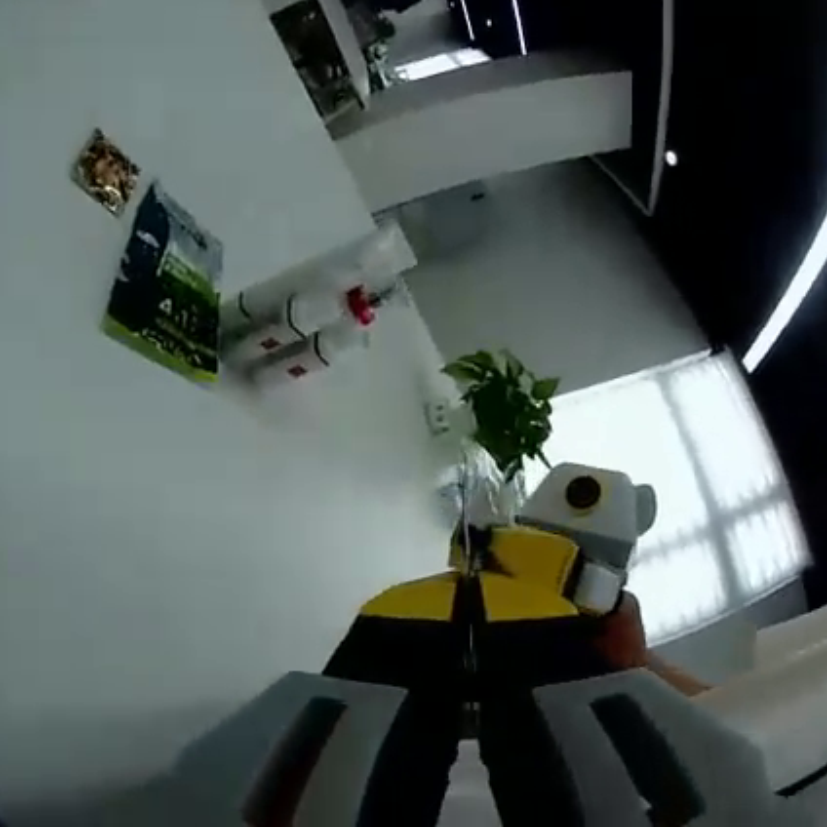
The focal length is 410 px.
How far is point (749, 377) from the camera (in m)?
2.464
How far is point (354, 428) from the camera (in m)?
0.586
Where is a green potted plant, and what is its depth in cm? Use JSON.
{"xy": [504, 408], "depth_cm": 111.0}
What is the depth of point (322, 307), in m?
0.313
